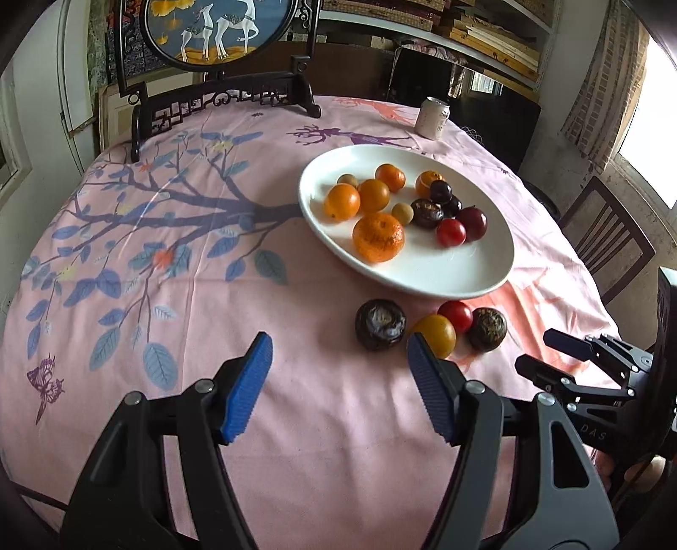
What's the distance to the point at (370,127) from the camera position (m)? approximately 0.468 meters
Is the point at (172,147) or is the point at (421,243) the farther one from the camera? the point at (172,147)
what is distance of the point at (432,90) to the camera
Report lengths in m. approximately 0.957 meters
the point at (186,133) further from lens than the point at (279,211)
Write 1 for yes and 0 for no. 1
